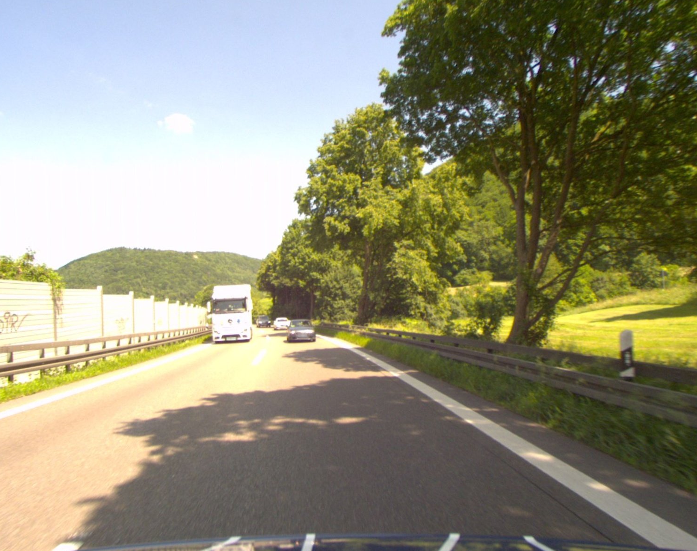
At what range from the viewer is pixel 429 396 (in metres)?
8.25

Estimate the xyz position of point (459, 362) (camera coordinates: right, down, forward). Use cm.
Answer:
(258, 211, 1023)

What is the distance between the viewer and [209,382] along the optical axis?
11.0 metres

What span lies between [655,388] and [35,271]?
17077 mm

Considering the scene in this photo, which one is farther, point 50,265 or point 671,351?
point 671,351

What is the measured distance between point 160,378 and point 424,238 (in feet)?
77.3

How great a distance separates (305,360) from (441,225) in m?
22.5

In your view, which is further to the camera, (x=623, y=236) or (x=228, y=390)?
(x=623, y=236)

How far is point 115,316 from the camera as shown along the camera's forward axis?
64.2ft

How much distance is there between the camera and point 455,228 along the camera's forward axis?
3307 centimetres

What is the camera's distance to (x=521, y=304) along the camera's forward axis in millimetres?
12495

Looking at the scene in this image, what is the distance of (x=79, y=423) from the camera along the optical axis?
6766 millimetres

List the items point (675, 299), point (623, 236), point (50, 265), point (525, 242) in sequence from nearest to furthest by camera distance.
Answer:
point (623, 236), point (525, 242), point (50, 265), point (675, 299)

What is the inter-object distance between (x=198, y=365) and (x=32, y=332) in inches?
215

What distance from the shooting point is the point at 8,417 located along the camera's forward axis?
741 centimetres

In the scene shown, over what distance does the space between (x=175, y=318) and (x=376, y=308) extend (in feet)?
52.6

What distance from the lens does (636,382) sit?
16.7ft

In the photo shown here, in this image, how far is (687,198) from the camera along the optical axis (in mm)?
10195

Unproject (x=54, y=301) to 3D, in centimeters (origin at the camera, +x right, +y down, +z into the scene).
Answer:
(-1053, 92, 1427)

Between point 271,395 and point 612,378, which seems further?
point 271,395

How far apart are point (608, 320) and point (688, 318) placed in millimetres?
6323

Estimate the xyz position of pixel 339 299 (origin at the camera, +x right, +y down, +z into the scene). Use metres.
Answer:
(-1.43, 3.27, 56.78)

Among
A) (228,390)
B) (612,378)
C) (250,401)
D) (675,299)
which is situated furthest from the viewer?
(675,299)
